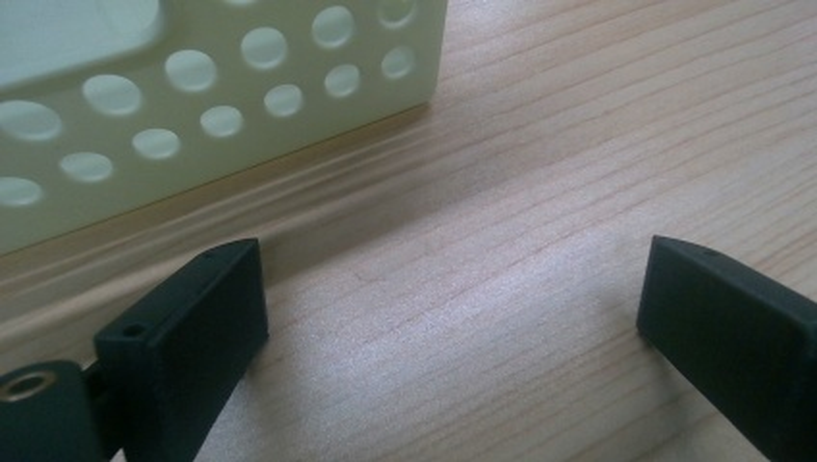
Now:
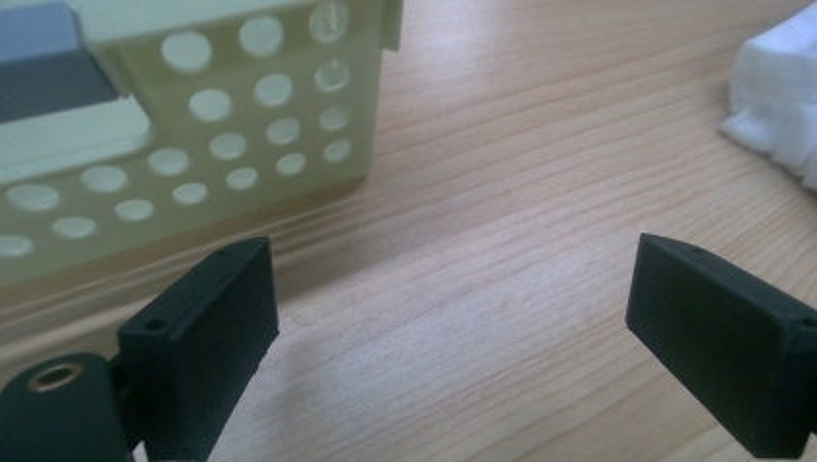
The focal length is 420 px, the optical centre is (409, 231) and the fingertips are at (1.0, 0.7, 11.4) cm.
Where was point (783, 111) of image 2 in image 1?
out of view
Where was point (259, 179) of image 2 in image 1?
[304, 103]
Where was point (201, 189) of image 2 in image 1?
[235, 115]
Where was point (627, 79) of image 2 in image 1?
out of view
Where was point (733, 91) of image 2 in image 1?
out of view
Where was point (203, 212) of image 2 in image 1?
[240, 148]
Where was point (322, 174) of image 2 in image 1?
[381, 95]
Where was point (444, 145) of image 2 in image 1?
[521, 63]
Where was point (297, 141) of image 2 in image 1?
[350, 45]
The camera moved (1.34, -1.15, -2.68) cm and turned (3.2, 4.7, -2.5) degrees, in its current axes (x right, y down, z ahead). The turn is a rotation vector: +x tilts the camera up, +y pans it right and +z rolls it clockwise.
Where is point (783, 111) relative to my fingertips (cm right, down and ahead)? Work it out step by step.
Same point in image 1: out of view, so can't triangulate
Depth ≈ 17.1 cm
Right of the camera ≈ 15.4 cm
Down from the camera ≈ -4.9 cm
Offset = (right, down, depth) - fingertips = (15.4, -4.9, 17.1) - (1.0, 0.7, 11.4) = (14.4, -5.6, 5.7) cm
Is that point where the fingertips would close? no
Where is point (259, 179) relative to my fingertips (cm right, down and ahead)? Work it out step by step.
Same point in image 1: (304, 103)
Lens distortion: small
Corrected for the turn = (304, 103) rotated by (-3.2, -4.7, 2.5) degrees = (274, 120)
Disparity in y = 120 - 179 = -59 px
Pixels from centre = 120 - 231 = -111 px
Depth = (focal length * move down - pixels from centre * move ahead) / disparity = (420 * (-1.15) - (-111) * (-2.68)) / (-59) = (-483 - 297.48) / (-59) = -780.48 / (-59) = 13.2 cm
Right of the camera = (x - centre x) * depth / focal length = (259 - 409) * 13.2 / 420 = -4.7 cm
Down from the camera = (y - centre y) * depth / focal length = (179 - 231) * 13.2 / 420 = -1.6 cm
Offset = (right, down, depth) - fingertips = (-4.7, -1.6, 13.2) - (1.0, 0.7, 11.4) = (-5.7, -2.3, 1.8) cm
Is that point where the fingertips would close? no
